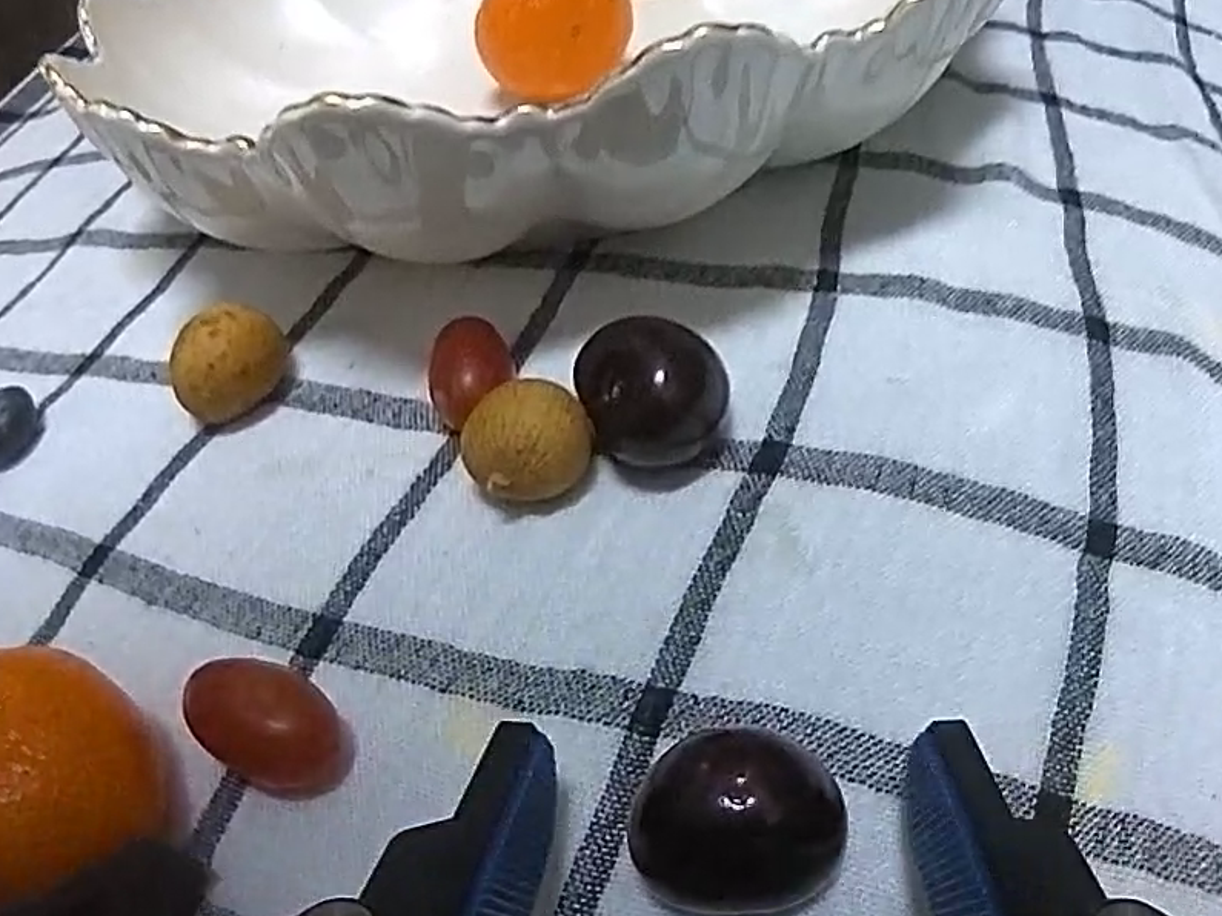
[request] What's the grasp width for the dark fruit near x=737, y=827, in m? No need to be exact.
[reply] 0.03 meters.
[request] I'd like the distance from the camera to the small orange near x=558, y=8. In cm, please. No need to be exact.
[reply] 23 centimeters.
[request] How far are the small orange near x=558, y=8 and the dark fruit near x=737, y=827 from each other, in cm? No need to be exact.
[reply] 21 centimeters.
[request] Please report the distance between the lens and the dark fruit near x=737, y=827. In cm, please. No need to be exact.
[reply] 11 centimeters.
